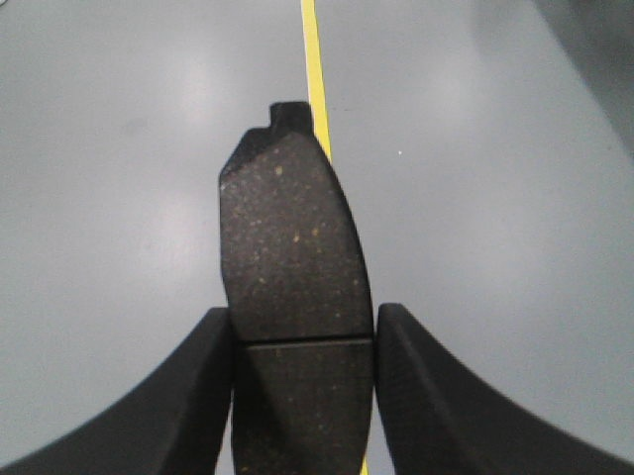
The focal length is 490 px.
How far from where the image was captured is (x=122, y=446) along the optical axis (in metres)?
0.064

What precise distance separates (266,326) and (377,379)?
30 mm

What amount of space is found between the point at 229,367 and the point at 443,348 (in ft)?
0.148

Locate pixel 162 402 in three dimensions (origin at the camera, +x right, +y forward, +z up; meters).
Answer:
(-0.022, 0.076, -0.029)

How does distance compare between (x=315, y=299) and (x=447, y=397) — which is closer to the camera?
(x=447, y=397)

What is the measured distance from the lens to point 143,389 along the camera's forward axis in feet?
0.265

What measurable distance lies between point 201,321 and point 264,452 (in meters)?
0.033

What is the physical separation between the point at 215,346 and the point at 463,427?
0.047m

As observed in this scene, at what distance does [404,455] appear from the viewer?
9.6cm

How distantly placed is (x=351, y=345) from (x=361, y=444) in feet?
0.071

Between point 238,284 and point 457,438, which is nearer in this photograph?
point 457,438

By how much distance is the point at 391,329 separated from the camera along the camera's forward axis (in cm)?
10.5

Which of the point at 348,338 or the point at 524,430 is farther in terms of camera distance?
the point at 348,338

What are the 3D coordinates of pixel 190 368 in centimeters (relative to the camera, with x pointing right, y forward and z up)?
(-2.0, 8.6, -2.7)

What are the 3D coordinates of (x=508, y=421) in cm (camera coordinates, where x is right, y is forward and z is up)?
(3.0, 7.2, -3.0)

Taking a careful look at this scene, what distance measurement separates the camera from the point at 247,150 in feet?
0.385

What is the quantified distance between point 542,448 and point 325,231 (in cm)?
6.1

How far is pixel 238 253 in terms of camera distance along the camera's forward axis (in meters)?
0.112

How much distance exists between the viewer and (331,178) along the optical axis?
0.380 feet

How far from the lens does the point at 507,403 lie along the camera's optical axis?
0.255 feet

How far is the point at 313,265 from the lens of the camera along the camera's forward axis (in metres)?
0.110
